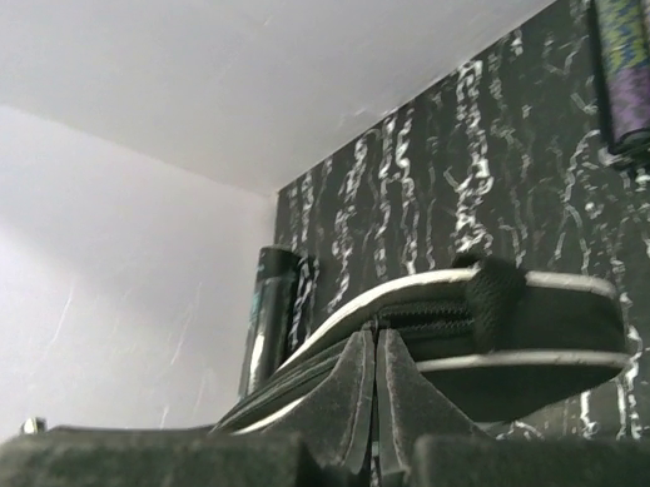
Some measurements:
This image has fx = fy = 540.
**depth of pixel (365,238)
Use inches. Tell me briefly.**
Along the camera's viewing axis, pixel (365,238) is 32.8 in out.

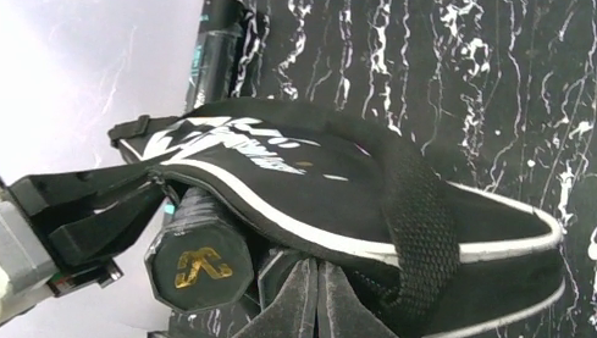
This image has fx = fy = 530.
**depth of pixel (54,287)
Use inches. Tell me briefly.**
Along the camera's viewing axis, pixel (54,287) is 11.9 in out.

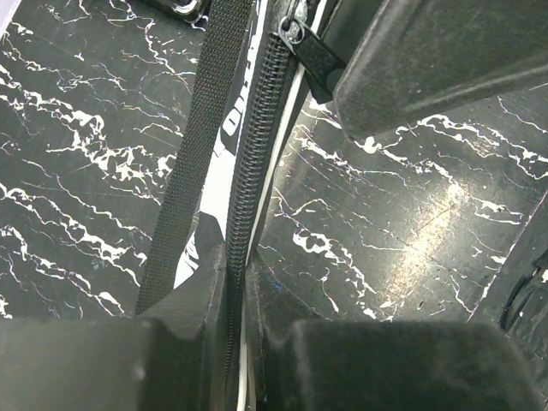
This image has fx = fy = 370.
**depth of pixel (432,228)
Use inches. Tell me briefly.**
Along the camera's viewing axis, pixel (432,228) is 16.4 in out.

